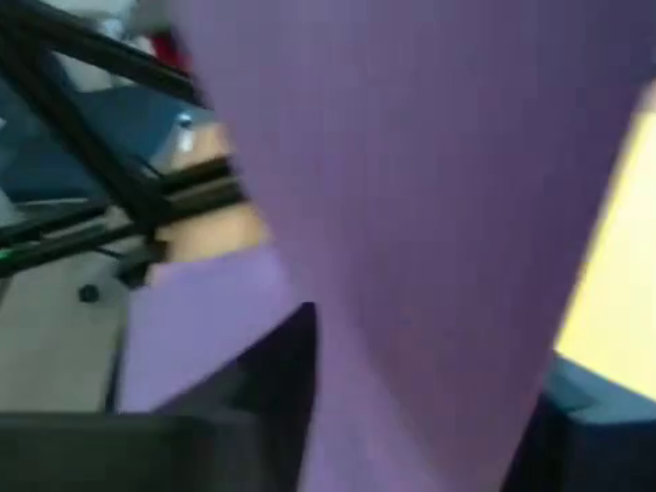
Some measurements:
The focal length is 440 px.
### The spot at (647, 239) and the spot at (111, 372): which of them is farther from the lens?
The spot at (111, 372) is farther.

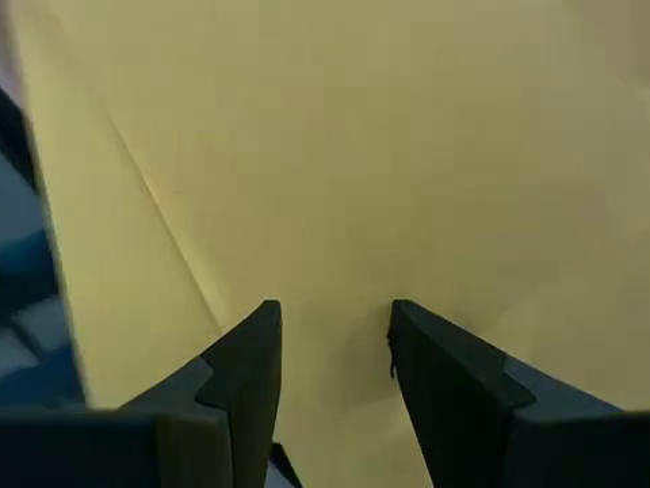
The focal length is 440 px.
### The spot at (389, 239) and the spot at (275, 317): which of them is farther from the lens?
The spot at (389, 239) is farther.

